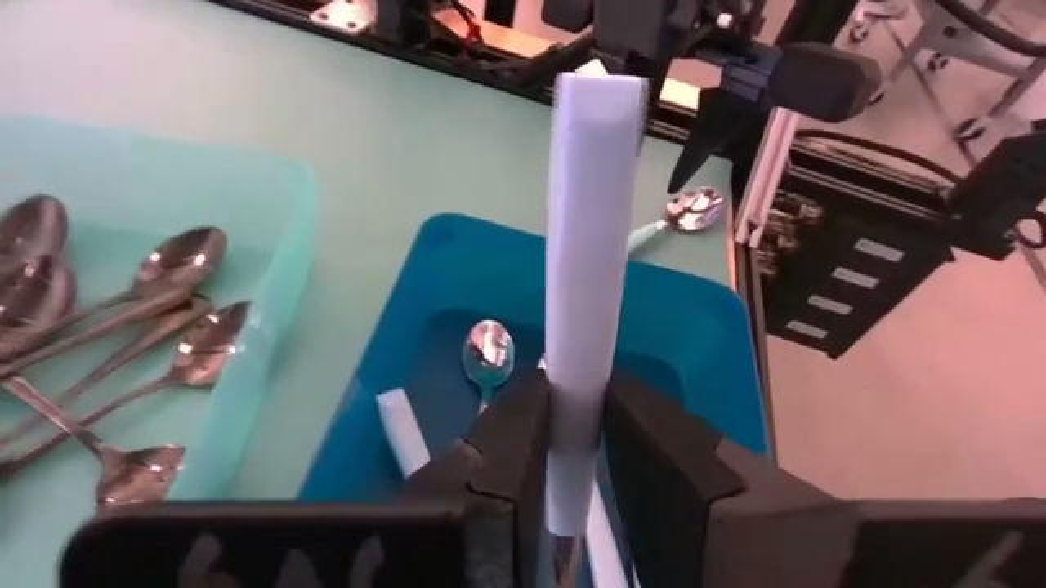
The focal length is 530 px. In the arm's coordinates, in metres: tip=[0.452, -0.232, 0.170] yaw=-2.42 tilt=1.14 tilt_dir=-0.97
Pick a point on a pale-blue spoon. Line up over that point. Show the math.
Pale-blue spoon: at (587, 278)
Where the gripper would land: (576, 391)
Offset right in the image ~ -0.008 m (measured in the arm's xy plane; from this camera angle, the point appears right of the landing spot)
Offset up in the image ~ -0.001 m
Image right, in the arm's axes = (cos(yaw), sin(yaw)) = (cos(-2.42), sin(-2.42)) = (-0.751, -0.661)
Image up, in the arm's axes = (-sin(yaw), cos(yaw)) = (0.661, -0.751)
Move = offset right * image right + offset up * image up = -0.008 * (-0.751, -0.661) + (-0.001) * (0.661, -0.751) = (0.005, 0.006) m
Target = tip + move = (0.452, -0.232) + (0.005, 0.006) = (0.457, -0.226) m
Distance to move = sqrt(0.005**2 + 0.006**2) = 0.008 m
Lined up before the move (within 0.02 m)? 0.008 < 0.02, so yes
